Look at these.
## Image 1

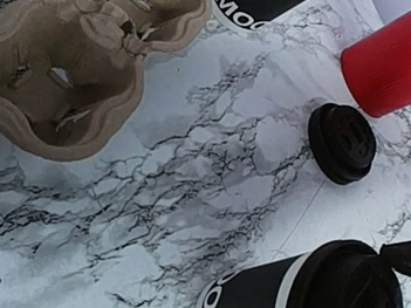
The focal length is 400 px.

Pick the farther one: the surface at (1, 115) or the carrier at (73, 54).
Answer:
carrier at (73, 54)
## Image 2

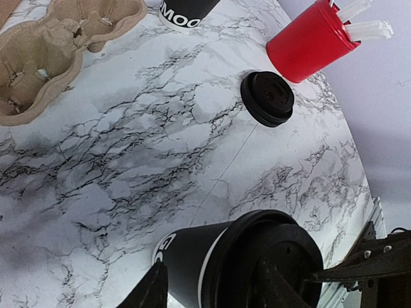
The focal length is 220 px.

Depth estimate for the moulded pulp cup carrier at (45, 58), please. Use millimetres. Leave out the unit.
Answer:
155
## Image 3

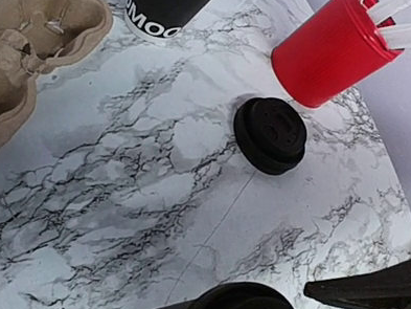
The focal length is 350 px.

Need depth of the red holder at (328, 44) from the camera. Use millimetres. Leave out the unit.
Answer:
397
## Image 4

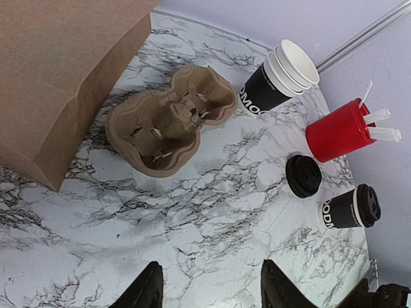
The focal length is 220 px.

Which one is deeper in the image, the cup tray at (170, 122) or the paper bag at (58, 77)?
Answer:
cup tray
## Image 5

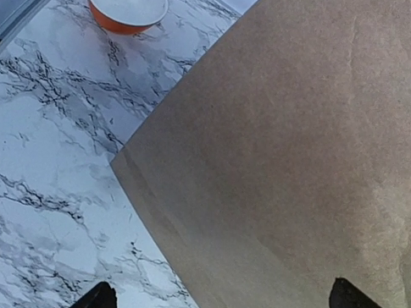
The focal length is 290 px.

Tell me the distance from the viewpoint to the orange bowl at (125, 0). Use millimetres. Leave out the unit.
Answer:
371
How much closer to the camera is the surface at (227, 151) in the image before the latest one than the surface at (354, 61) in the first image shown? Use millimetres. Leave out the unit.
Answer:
128
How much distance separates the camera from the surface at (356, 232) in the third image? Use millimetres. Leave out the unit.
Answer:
432
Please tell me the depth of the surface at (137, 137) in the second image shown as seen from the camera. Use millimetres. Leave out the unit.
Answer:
208
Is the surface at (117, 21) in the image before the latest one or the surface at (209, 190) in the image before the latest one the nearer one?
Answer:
surface at (117, 21) in the image before the latest one
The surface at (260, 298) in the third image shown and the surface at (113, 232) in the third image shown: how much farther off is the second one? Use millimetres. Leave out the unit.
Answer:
96
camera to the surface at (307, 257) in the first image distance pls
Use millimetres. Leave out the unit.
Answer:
197
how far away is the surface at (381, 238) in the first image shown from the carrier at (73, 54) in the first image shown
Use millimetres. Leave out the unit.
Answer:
385
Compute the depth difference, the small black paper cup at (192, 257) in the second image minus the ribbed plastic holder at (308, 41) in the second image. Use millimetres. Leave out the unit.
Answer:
-184
